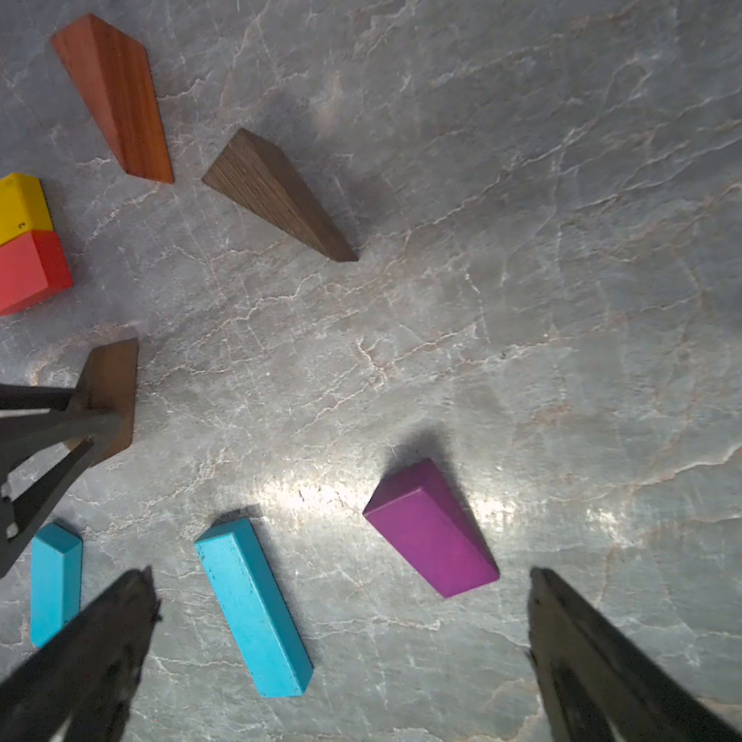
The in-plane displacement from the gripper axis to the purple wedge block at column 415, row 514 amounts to 33mm to the right and 38mm down.
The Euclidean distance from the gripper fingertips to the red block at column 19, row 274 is 240mm.
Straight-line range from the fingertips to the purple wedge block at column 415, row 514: 80mm.
